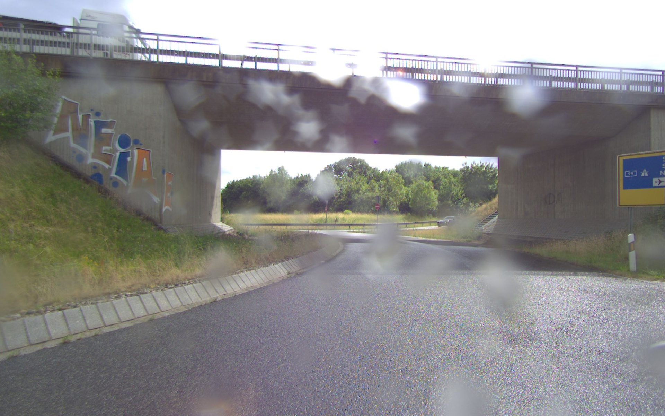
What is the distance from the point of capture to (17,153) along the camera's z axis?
9.58m

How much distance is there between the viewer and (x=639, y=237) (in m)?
13.6

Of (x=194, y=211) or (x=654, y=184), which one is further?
(x=194, y=211)

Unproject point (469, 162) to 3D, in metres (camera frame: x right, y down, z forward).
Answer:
(30.55, -10.49, 77.60)

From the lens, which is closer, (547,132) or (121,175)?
(121,175)

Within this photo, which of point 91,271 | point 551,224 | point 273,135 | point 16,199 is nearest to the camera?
point 91,271

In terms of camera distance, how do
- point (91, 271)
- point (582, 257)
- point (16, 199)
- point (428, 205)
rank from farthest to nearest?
point (428, 205) → point (582, 257) → point (16, 199) → point (91, 271)

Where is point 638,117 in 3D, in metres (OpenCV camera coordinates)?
(14.20, -4.17, 15.94)

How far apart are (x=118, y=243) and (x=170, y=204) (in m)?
5.22

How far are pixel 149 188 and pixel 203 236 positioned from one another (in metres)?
3.56

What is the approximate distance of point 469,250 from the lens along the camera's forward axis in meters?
13.6

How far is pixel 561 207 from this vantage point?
66.8 feet

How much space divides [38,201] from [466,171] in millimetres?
77852

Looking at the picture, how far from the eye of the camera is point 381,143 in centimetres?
2056

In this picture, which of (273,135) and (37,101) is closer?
(37,101)

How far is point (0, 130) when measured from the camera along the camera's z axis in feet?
30.4

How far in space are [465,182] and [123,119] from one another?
240 ft

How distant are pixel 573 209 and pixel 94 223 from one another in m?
22.5

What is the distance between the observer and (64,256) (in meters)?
6.94

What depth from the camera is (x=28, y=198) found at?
26.6ft

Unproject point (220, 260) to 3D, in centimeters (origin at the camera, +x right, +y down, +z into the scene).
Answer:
(-259, 107, 767)

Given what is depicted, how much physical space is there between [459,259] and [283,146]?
14.4 m

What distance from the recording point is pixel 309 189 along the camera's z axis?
76841mm
